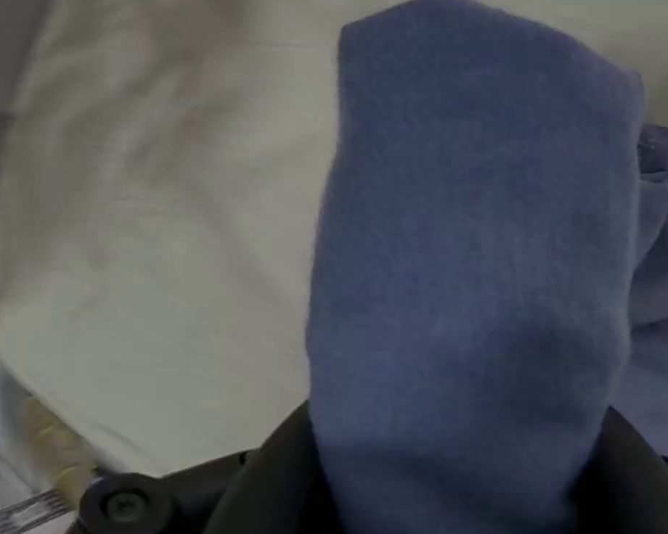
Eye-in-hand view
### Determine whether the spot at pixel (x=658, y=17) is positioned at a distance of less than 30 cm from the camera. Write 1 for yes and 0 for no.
1

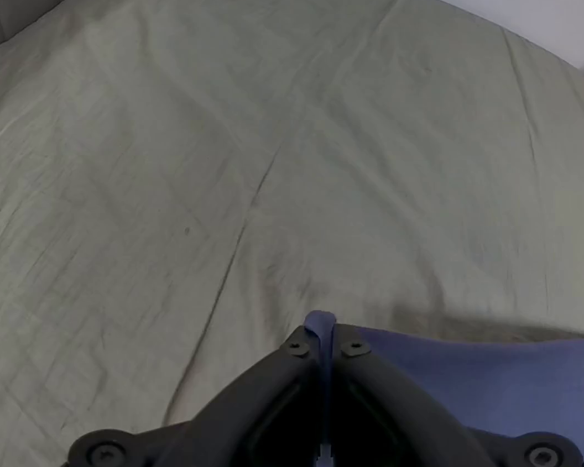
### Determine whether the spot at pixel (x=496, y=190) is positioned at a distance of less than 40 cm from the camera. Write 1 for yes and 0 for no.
1

